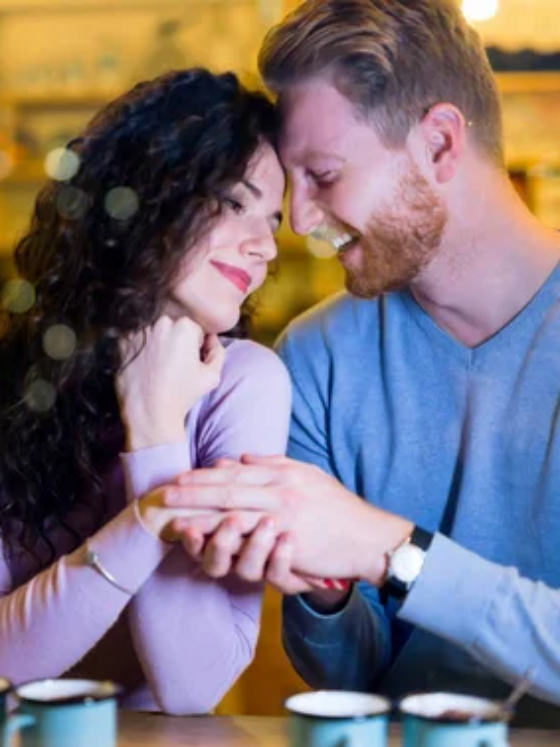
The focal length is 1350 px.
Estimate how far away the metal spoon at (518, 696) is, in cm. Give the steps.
Edges: (534, 670), (503, 718)
True size across the line of sight ≈ 5.6 cm
Apparent size = sqrt((534 - 503)^2 + (718 - 670)^2) = 57 px
Distance = focal length * true size / apparent size = 1350 * 5.6 / 57 = 132.6 cm
